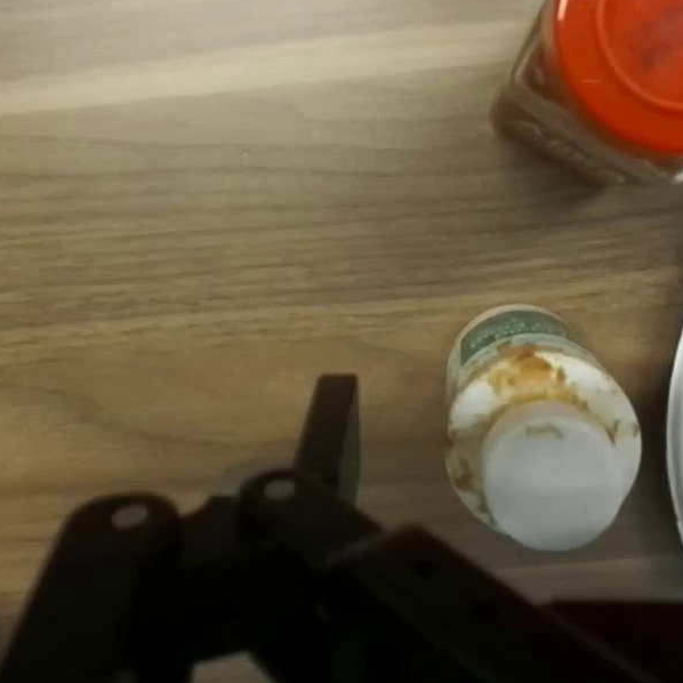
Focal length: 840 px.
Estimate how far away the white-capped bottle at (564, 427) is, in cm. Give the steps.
Actual size ≈ 3.9 cm
Edge pixels: (448, 426), (639, 429)
Size in pixels = √((639 - 448)² + (429 - 426)²) = 191 px
Distance from the camera = focal length × actual size / size in pixels = 840 × 3.9 / 191 = 17.2 cm
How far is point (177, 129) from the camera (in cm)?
24.5
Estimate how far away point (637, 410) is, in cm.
25.2
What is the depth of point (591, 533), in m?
0.158
